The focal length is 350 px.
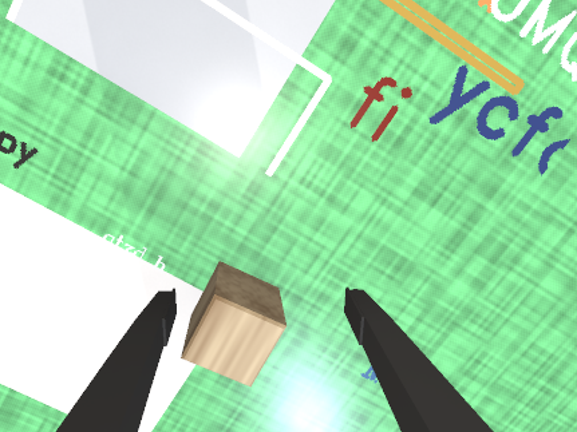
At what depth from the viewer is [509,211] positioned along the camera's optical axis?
14.8cm

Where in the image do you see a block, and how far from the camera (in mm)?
(234, 325), 117 mm

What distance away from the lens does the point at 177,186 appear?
12.7 cm

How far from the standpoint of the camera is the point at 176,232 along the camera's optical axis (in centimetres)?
13.2

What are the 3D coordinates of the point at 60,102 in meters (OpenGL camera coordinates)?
(-0.082, 0.041, -0.111)

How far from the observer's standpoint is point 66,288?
0.437 ft

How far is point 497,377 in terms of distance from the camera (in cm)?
17.3

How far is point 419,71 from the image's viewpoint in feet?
0.41

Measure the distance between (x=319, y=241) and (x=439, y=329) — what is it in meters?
0.07

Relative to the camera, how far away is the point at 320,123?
12.7 centimetres

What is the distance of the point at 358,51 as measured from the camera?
121mm

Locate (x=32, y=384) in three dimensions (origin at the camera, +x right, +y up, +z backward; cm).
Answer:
(-11.1, -7.2, -14.5)
